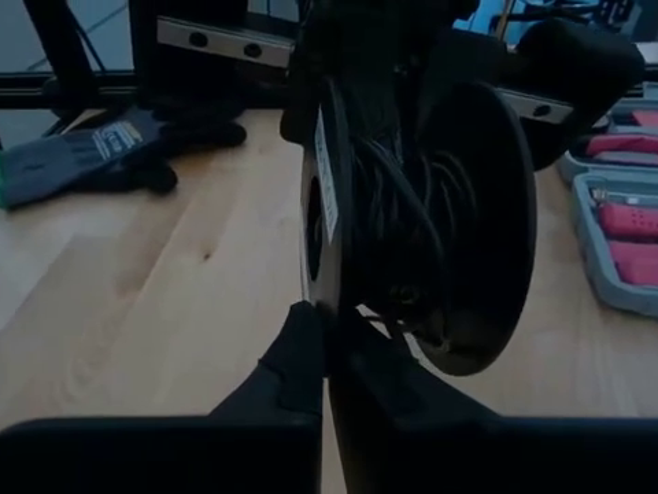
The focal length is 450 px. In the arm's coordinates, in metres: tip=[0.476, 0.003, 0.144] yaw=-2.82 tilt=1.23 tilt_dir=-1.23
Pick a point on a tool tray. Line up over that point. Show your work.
Tool tray: at (639, 261)
Spot straight below the gripper: (324, 324)
Gap right in the picture ≈ 0.201 m
Gap up in the picture ≈ 0.130 m
Picture right, in the arm's axes = (cos(yaw), sin(yaw)) = (cos(-2.82), sin(-2.82)) = (-0.949, -0.316)
Picture up, in the arm's axes = (-sin(yaw), cos(yaw)) = (0.316, -0.949)
Move = gap right × picture right + gap up × picture up = 0.201 × (-0.949, -0.316) + 0.130 × (0.316, -0.949) = (-0.150, -0.187) m
New position = tip + move = (0.476, 0.003) + (-0.150, -0.187) = (0.326, -0.184) m
Length of the move = √((-0.150)² + (-0.187)²) = 0.240 m
Lined up already (within 0.02 m)? 0.240 ≥ 0.02, so no
